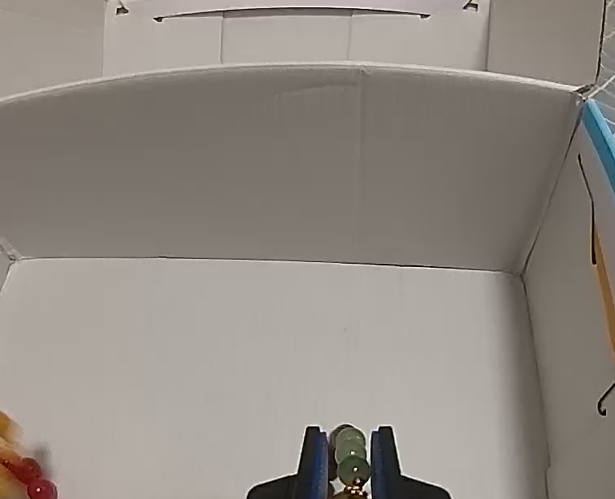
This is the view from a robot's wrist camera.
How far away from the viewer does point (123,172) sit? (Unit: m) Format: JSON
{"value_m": 0.241}
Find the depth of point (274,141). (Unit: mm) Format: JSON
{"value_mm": 221}
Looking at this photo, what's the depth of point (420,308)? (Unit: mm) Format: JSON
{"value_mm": 253}
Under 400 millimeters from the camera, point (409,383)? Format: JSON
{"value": true}
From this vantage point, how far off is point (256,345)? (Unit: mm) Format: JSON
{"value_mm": 247}
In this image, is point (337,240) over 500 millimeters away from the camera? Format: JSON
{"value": false}
